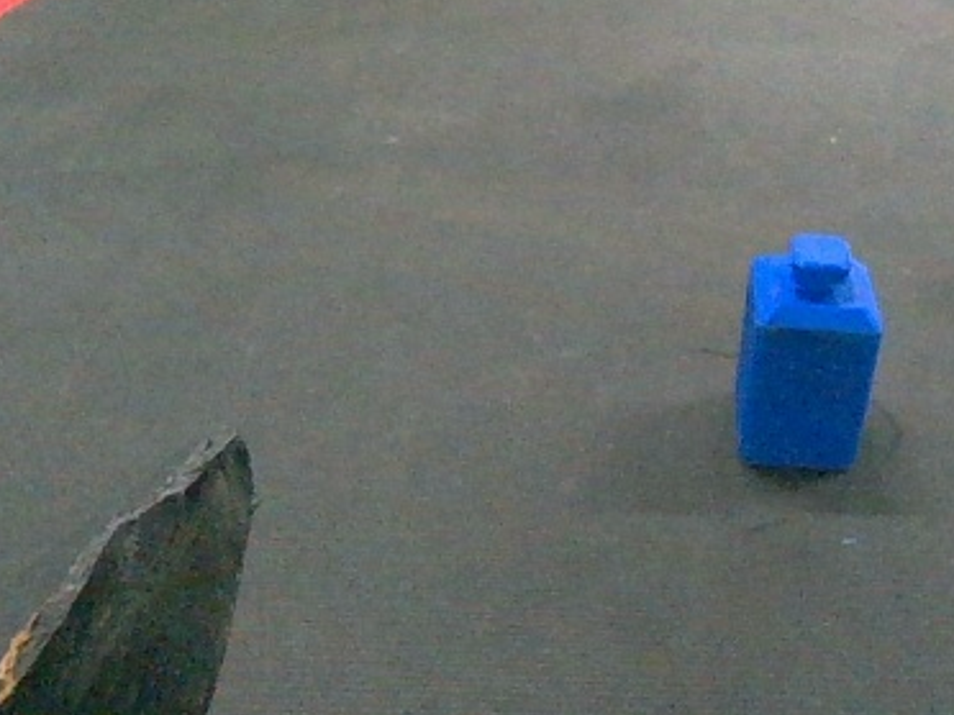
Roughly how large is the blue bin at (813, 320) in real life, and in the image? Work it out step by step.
Actual span ≈ 9.3 cm
Edges: (797, 468), (823, 236)
Span in the image = sqrt((823 - 797)^2 + (468 - 236)^2) = 233 px
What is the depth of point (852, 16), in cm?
89.2
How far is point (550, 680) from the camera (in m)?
0.329
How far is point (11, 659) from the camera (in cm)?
6.7
